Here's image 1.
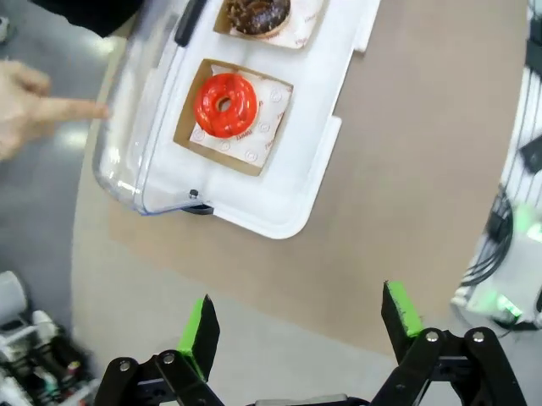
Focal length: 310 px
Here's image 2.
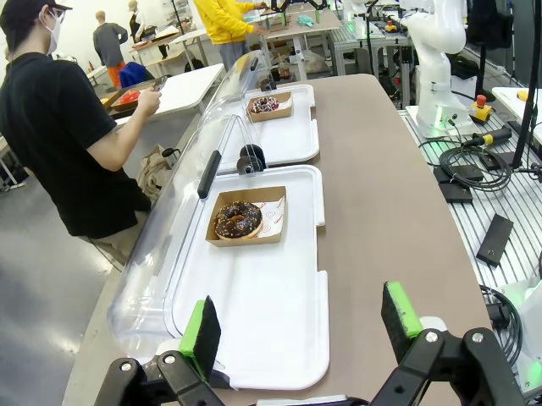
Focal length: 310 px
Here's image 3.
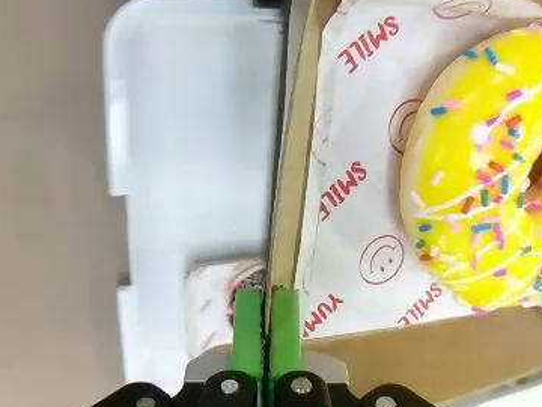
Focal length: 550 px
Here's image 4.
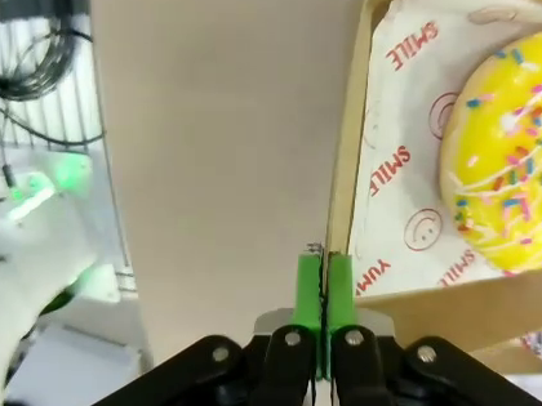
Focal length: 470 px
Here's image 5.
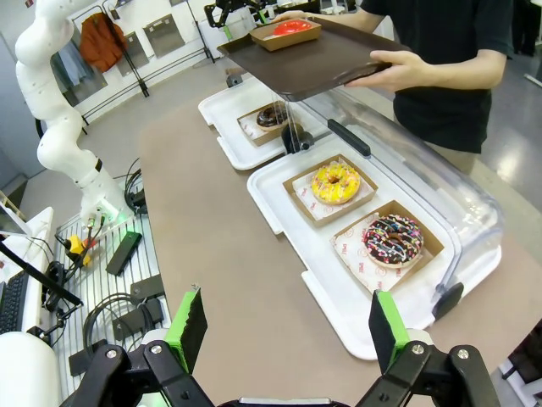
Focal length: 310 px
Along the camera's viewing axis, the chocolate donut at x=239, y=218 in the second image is 574 mm out.
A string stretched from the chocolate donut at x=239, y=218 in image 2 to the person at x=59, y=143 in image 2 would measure 459 mm.
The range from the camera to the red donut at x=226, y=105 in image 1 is 418 mm.
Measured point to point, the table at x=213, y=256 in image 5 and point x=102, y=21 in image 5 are 3844 mm apart.
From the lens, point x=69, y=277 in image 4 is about 571 mm away.
